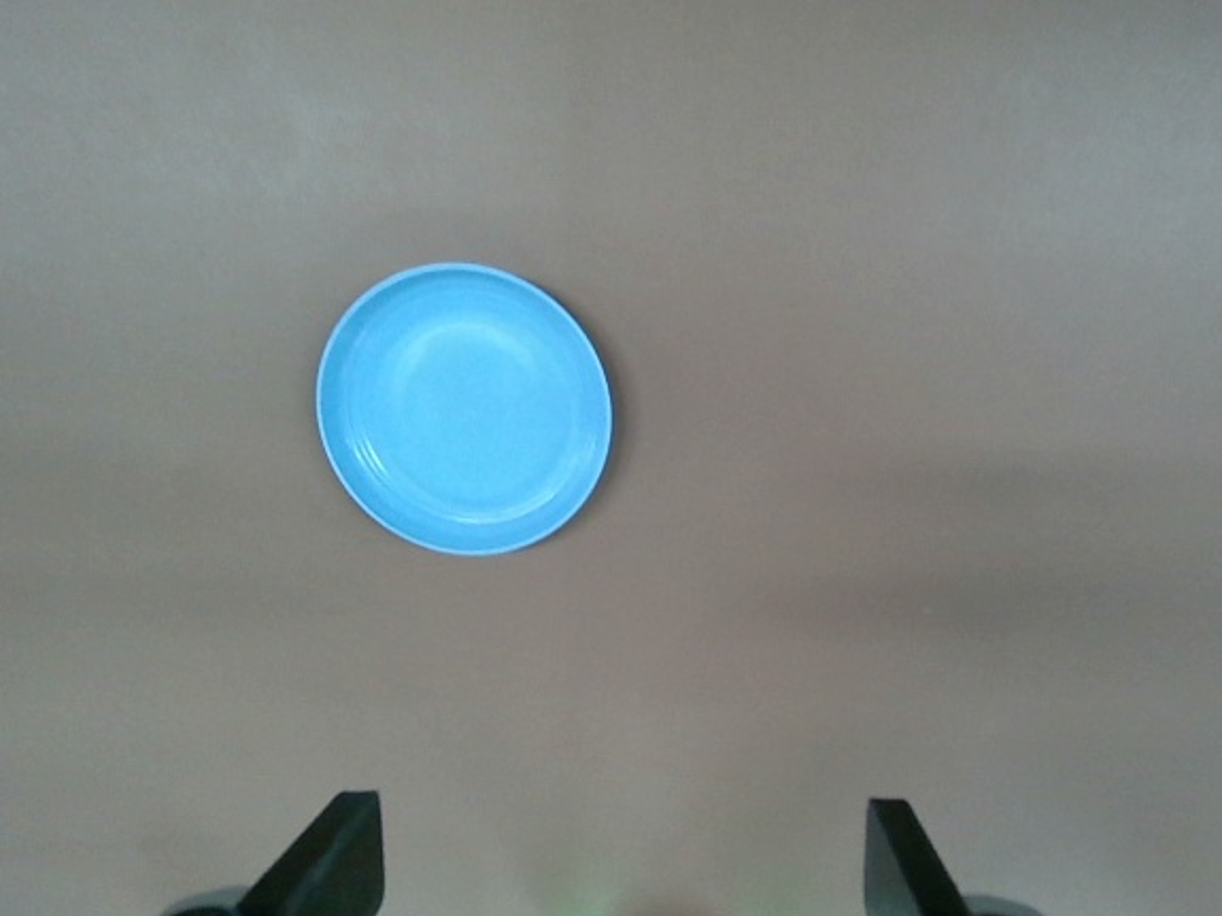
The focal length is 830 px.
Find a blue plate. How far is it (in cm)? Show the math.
Position in the image: (464, 415)
Edge pixels: (317, 409), (611, 409)
Apparent size = 611 - 317 = 294 px
Real size ≈ 19.8 cm
Distance from the camera = focal length × real size / apparent size = 830 × 19.8 / 294 = 55.9 cm
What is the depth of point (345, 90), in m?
0.518
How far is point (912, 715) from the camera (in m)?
0.658
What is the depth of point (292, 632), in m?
0.625
